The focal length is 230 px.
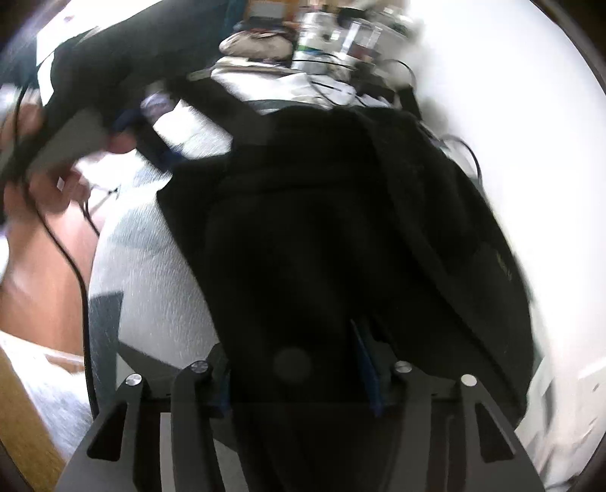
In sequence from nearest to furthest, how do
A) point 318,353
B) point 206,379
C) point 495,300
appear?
1. point 206,379
2. point 318,353
3. point 495,300

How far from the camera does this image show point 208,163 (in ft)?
0.41

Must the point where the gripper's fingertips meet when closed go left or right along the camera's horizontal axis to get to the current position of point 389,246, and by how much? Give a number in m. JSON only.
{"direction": "right", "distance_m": 0.048}

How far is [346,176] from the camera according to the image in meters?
0.13

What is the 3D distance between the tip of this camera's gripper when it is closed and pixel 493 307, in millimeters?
150

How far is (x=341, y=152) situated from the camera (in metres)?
0.13

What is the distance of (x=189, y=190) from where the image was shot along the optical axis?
0.12 m

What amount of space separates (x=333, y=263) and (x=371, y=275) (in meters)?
0.02

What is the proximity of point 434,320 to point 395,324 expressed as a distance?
30mm

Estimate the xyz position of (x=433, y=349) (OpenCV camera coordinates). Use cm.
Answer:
(7.9, 5.5, 11.5)

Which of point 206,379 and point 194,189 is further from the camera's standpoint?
point 194,189

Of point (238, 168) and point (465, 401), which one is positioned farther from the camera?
point (238, 168)

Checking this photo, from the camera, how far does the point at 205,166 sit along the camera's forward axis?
0.12m

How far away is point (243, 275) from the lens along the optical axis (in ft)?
0.34

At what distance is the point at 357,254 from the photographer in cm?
11.6

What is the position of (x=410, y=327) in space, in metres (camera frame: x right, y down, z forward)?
(0.062, 0.041, 0.119)

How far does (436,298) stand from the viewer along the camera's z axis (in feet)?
0.42

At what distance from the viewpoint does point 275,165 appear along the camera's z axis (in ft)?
0.39

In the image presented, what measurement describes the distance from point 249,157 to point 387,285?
10.5cm

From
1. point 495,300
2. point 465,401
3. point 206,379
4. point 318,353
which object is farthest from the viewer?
point 495,300

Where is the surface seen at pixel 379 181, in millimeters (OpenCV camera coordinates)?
(46, -45, 128)

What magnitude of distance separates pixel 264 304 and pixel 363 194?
8.1cm

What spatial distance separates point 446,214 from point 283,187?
0.12 m

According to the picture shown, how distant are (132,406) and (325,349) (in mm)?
83

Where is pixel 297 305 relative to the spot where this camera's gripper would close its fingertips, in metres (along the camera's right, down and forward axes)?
(-0.003, -0.015, -0.026)

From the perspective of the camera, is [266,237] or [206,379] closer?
[206,379]
